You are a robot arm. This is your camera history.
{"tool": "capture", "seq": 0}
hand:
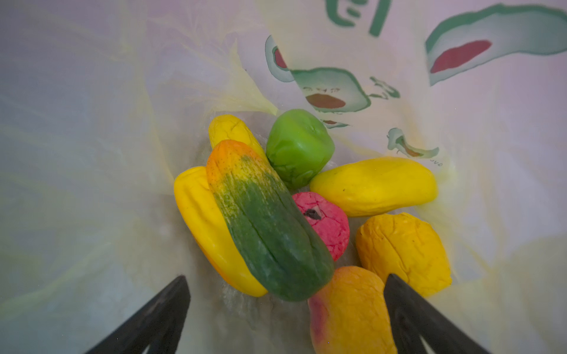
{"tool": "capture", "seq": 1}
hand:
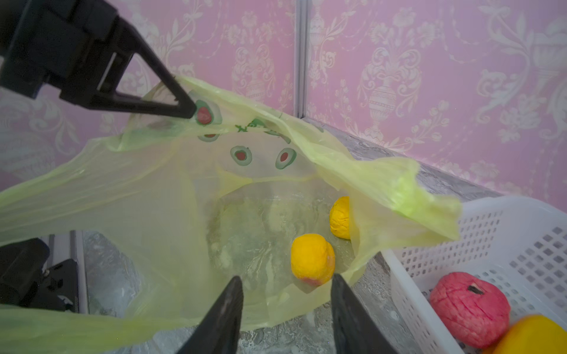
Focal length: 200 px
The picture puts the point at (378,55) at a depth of 22.0 inches.
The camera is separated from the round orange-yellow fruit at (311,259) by 10.6 inches.
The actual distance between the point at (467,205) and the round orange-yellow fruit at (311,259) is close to 9.3 inches.
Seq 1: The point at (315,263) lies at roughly 10.5 inches from the camera.
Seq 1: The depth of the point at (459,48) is 17.0 inches.
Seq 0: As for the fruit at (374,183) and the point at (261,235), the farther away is the fruit at (374,183).
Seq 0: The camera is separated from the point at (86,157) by 8.4 inches.
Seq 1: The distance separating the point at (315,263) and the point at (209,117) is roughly 8.4 inches.
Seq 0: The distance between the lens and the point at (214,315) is 6.4 inches.
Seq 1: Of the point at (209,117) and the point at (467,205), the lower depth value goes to the point at (209,117).
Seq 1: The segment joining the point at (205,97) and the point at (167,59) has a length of 15.8 inches.
